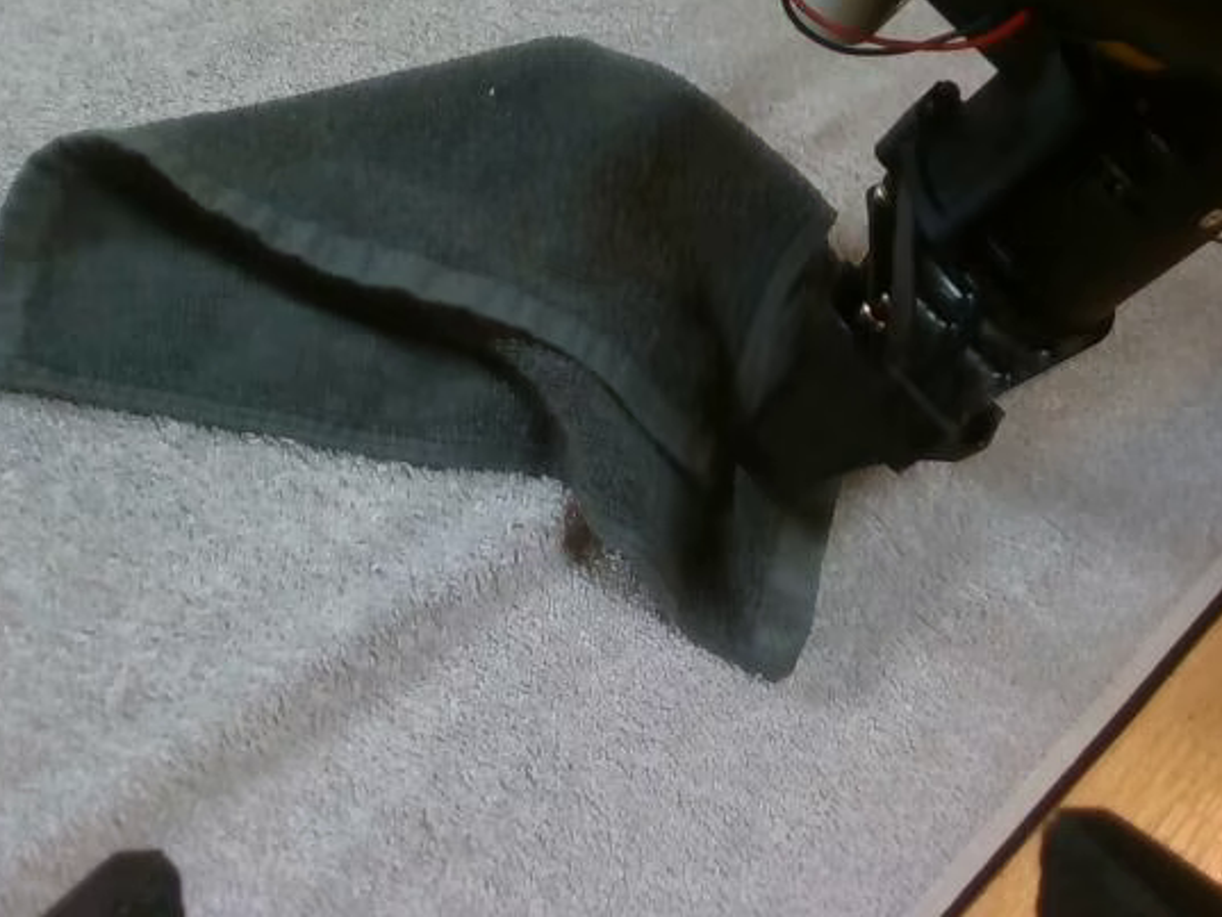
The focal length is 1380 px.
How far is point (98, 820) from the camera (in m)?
0.31
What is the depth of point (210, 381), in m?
0.37
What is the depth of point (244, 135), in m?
0.40
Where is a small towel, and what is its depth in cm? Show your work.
Pixel: (526, 258)
Endpoints: (74, 135), (769, 393)
Size in the image = sqrt((769 - 74)**2 + (393 - 135)**2) = 741 px
Actual size ~ 20.4 cm
Distance from the camera = focal length * actual size / size in the image = 1380 * 20.4 / 741 = 38.0 cm
